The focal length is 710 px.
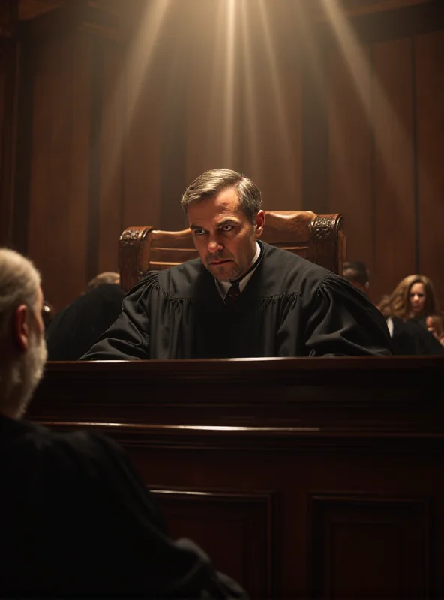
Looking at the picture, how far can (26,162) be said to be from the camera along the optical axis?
27.2ft

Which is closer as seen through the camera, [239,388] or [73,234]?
[239,388]

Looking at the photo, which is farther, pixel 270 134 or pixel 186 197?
pixel 270 134

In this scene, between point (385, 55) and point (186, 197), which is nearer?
point (186, 197)

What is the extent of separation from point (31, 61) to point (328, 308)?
6.57m

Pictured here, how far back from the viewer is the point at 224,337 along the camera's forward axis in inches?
129

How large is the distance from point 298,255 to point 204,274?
0.59 m

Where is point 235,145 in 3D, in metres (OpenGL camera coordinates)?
(0.16, 1.77, -8.10)

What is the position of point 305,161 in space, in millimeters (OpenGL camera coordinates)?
(937, 1550, -7926)

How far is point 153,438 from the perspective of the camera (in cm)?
197

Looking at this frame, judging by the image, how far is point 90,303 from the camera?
394 cm

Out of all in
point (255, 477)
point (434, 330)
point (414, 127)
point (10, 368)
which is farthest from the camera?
point (414, 127)

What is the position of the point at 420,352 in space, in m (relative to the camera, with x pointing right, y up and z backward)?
(1.38, -0.36, -4.93)

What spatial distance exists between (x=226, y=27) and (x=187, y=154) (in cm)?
147

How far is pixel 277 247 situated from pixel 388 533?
6.83ft

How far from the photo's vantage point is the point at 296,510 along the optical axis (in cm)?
179

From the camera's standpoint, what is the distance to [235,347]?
3232 millimetres

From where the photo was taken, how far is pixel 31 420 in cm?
215

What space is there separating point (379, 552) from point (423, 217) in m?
6.17

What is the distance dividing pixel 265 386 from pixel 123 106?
693 centimetres

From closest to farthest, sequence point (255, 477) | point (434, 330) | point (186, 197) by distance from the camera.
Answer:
point (255, 477) < point (186, 197) < point (434, 330)

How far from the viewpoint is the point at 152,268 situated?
13.1 feet

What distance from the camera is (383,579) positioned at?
5.58ft
